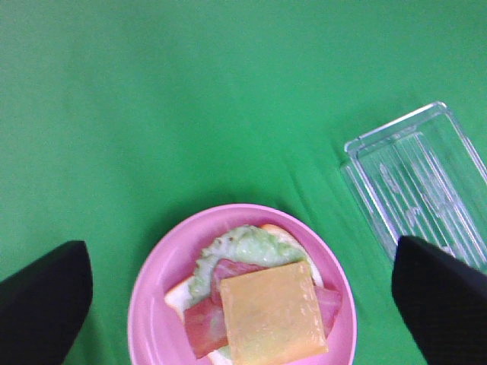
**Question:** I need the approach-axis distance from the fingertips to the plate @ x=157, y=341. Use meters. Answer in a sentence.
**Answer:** The fingertips would draw level with the plate @ x=157, y=341 after a forward move of 0.162 meters.

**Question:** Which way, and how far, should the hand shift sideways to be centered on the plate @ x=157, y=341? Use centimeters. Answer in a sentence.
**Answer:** Measured left/right from the fingertips, the plate @ x=157, y=341 sits 7.3 centimeters left.

